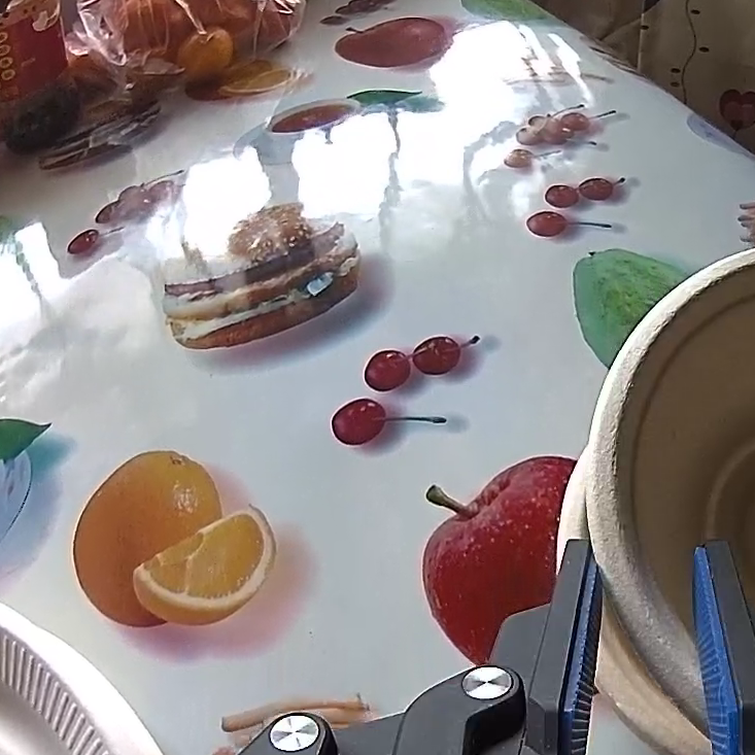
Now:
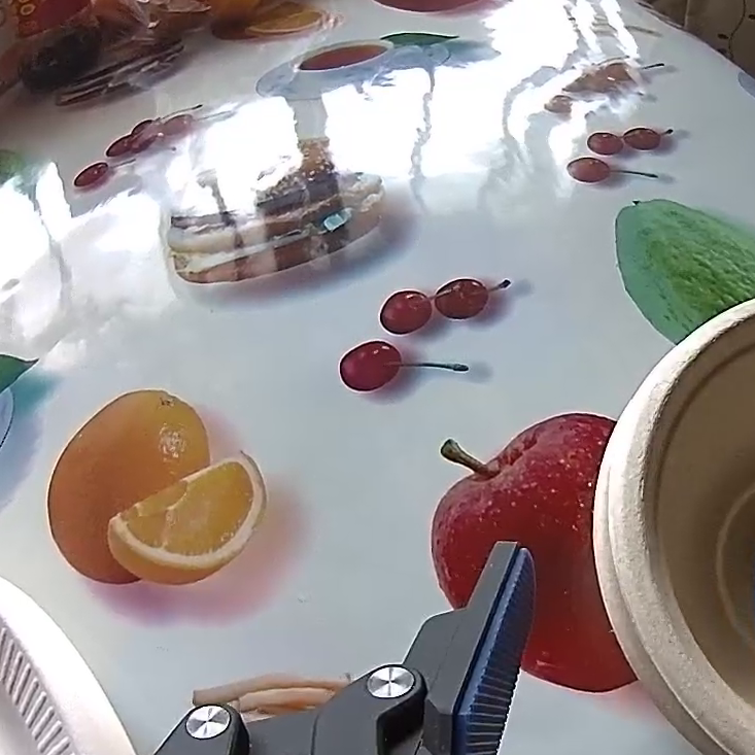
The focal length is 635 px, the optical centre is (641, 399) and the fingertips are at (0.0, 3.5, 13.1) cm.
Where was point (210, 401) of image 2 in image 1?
[216, 459]
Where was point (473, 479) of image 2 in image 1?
[455, 520]
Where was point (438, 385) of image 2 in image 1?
[420, 437]
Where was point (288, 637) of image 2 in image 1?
[302, 666]
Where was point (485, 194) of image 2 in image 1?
[452, 252]
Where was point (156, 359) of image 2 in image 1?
[163, 422]
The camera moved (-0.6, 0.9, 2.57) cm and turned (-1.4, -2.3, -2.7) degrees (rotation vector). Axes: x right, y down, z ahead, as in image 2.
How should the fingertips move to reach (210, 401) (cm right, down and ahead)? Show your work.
Same point in image 1: (216, 459)
Lens distortion: too large to triangulate
Depth by eye ≈ 16.9 cm
Right of the camera ≈ -13.8 cm
Down from the camera ≈ 0.1 cm
From the fingertips = (right, down, depth) - fingertips = (-13.8, 0.1, 16.9) - (0.0, 3.5, 13.1) = (-13.8, -3.4, 3.8) cm
Would the fingertips close on that exact spot? no
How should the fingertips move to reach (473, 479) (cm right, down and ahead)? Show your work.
Same point in image 1: (455, 520)
Lens distortion: too large to triangulate
Depth by eye ≈ 18.2 cm
Right of the camera ≈ -5.0 cm
Down from the camera ≈ 2.4 cm
From the fingertips = (right, down, depth) - fingertips = (-5.0, 2.4, 18.2) - (0.0, 3.5, 13.1) = (-5.0, -1.1, 5.1) cm
Would the fingertips close on that exact spot? no
